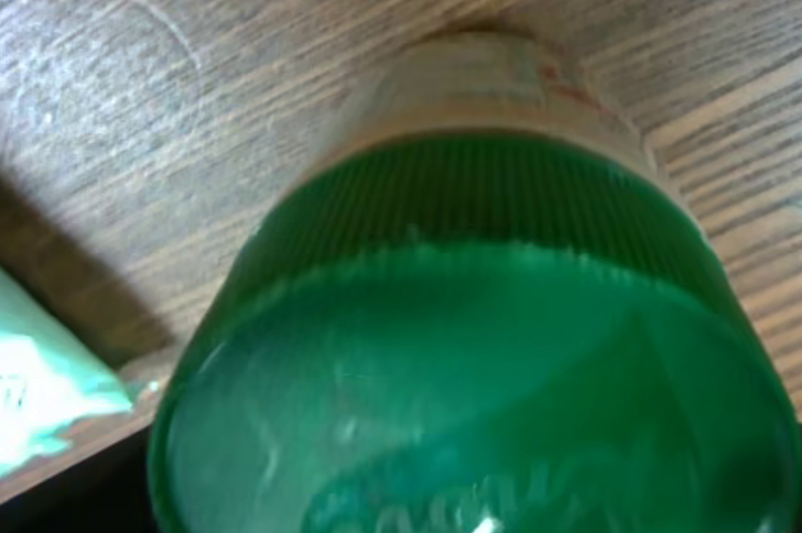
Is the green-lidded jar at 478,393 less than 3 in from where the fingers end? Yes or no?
Yes.
